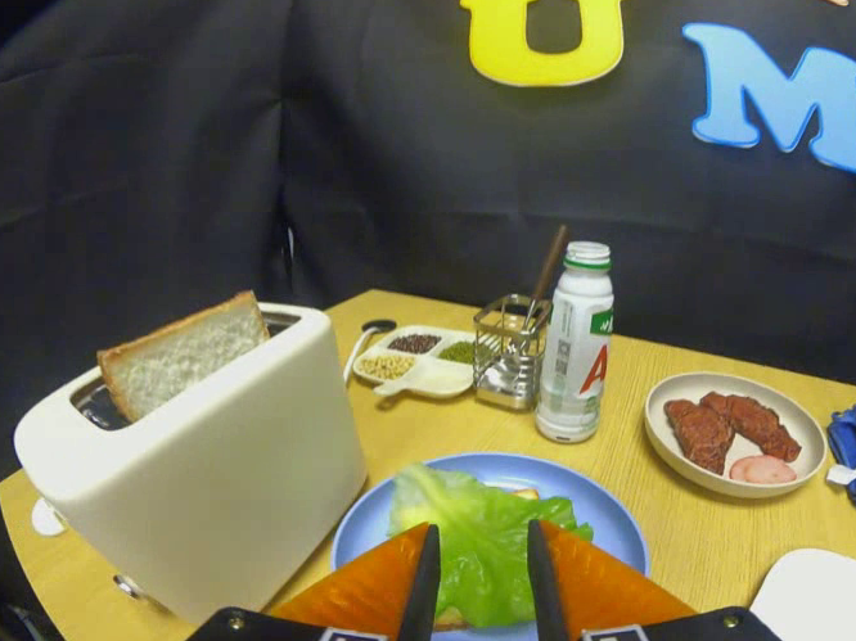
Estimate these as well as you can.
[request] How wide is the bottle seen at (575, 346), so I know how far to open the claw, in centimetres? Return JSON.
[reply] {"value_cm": 5.8}
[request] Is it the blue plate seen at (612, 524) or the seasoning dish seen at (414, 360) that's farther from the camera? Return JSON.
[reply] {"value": "seasoning dish"}
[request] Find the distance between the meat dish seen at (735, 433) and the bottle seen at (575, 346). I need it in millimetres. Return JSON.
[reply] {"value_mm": 221}
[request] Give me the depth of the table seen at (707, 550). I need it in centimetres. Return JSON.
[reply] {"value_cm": 26.2}
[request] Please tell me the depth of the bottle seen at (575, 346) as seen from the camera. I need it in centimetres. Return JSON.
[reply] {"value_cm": 36.5}
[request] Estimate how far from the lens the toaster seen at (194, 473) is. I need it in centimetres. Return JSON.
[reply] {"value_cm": 15.5}
